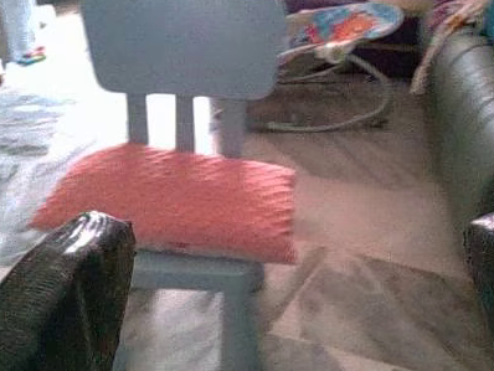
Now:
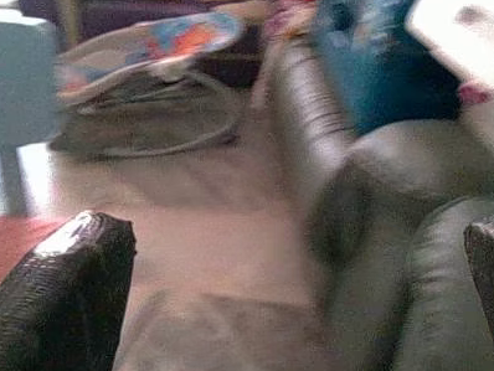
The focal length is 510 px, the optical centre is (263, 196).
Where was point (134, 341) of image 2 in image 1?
[301, 284]
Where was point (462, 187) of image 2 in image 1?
out of view
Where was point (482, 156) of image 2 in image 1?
out of view
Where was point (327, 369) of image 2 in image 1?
[477, 334]
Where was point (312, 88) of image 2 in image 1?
[485, 72]
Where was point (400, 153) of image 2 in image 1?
out of view
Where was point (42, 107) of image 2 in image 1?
[268, 66]
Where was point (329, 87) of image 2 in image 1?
out of view
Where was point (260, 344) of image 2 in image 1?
[412, 303]
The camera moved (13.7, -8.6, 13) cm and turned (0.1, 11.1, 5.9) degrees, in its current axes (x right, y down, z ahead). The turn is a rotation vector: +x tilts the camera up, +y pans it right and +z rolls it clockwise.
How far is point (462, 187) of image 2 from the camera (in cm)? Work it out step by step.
In image 1: out of view, so can't triangulate
Depth ≈ 53.5 cm
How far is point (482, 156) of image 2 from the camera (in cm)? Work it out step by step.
In image 1: out of view, so can't triangulate
Depth ≈ 57.8 cm
